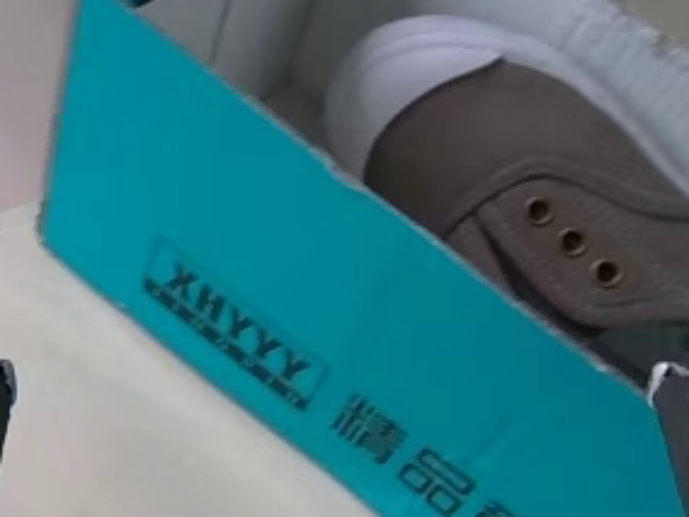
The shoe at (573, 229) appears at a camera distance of 26 cm.
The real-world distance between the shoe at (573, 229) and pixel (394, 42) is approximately 8 cm.
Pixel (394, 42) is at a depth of 29 cm.
